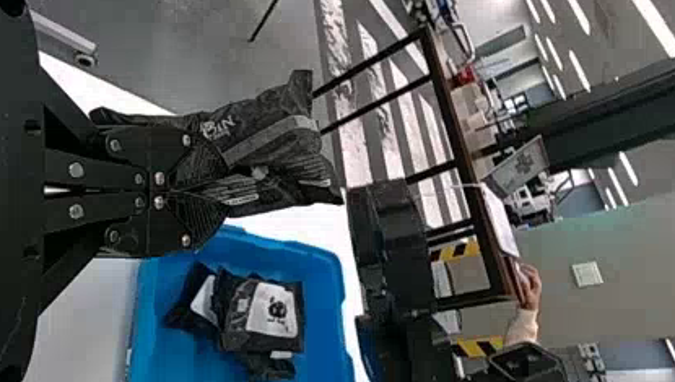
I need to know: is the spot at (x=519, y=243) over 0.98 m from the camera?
Yes.
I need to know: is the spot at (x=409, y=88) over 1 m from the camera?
Yes.
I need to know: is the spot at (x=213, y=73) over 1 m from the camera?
Yes.
